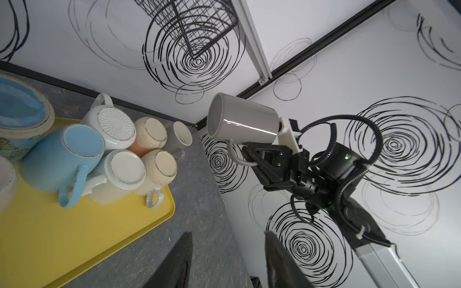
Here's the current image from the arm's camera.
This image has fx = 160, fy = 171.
1. How much more forward travel do the fingers need to be level with the cream mug at (159, 161)?
About 26.7cm
2. Which direction and how far sideways to align the fingertips with the blue mug at (58, 163)?
Left: 24.9cm
3. In the tool frame, what's the up-or-down component of the offset to the yellow tray at (55, 241) from the tool axis?
Down: 15.0cm
4. Compute the lateral displacement of the cream mug at (159, 161) from the center of the fingertips.
Left: 16.1cm
5. What's the approach-axis offset to the yellow tray at (55, 241) from the fingertips?
About 10.6cm
